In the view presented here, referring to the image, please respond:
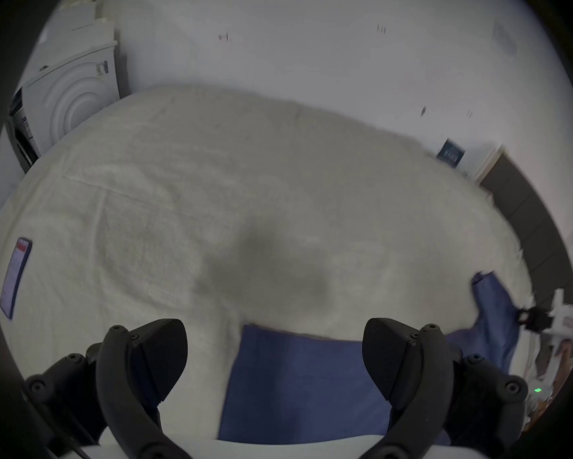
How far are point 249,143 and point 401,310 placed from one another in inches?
15.97

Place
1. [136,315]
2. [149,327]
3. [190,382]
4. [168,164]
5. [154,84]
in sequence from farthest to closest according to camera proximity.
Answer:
[154,84] → [168,164] → [136,315] → [190,382] → [149,327]

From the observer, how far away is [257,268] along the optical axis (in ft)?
0.70

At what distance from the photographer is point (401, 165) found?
19.45 inches

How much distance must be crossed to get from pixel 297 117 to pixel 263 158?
299 millimetres

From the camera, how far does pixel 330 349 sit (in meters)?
0.17

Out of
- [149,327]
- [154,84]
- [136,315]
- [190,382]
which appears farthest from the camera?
[154,84]

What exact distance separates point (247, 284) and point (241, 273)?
15mm

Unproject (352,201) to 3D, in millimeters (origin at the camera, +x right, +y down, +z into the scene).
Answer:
(117, -49, 322)

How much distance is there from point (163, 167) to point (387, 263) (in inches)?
15.81

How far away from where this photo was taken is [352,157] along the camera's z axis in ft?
1.42

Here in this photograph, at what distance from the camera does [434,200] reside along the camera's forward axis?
41.9cm

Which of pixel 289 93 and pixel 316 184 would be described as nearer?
pixel 316 184

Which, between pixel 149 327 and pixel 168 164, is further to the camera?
pixel 168 164

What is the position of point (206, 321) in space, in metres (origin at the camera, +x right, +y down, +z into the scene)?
(-0.081, 0.095, 0.169)

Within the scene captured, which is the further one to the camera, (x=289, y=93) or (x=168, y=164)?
(x=289, y=93)

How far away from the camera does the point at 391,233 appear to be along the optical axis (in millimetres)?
298

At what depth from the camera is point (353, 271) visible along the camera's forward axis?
0.782 ft

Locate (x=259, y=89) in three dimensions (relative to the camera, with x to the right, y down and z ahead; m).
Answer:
(-0.114, -0.642, 0.710)

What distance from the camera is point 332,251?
0.25 m

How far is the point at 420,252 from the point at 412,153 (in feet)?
1.71

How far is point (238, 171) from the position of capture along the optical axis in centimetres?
30.6

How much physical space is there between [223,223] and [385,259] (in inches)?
9.49
